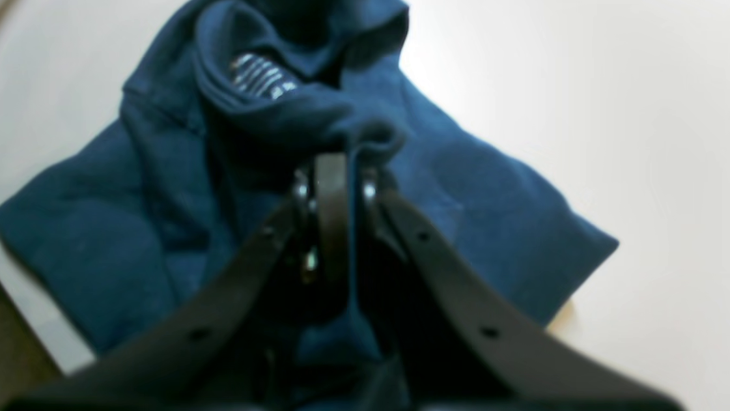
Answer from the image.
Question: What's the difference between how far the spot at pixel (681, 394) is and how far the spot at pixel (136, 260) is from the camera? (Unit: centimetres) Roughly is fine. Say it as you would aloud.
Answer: three centimetres

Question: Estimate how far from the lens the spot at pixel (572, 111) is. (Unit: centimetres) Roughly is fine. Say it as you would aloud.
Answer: twenty-one centimetres

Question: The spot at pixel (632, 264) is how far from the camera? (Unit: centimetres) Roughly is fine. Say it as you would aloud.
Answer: nineteen centimetres

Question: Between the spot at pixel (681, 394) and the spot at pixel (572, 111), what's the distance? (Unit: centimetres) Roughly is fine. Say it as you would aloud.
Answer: fifteen centimetres

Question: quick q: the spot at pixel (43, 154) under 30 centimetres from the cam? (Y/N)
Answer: Y

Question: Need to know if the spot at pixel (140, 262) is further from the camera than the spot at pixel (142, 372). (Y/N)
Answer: Y

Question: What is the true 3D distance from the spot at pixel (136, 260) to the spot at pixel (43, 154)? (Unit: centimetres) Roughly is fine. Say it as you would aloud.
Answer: nine centimetres

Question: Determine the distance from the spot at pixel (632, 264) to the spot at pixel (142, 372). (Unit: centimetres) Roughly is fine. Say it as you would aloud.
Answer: twenty-two centimetres

